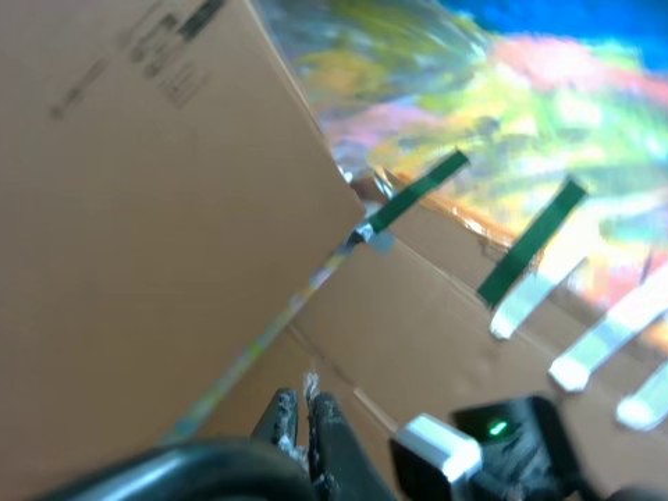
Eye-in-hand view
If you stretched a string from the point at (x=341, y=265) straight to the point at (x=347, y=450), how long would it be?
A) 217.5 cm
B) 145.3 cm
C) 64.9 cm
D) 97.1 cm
D
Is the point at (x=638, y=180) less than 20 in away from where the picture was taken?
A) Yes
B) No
B
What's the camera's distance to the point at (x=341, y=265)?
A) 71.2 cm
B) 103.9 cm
B
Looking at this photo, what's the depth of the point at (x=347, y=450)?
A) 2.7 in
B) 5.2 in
A
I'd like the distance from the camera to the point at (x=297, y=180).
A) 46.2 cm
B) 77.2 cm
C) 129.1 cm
B
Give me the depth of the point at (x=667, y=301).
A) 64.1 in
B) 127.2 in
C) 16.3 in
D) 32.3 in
D
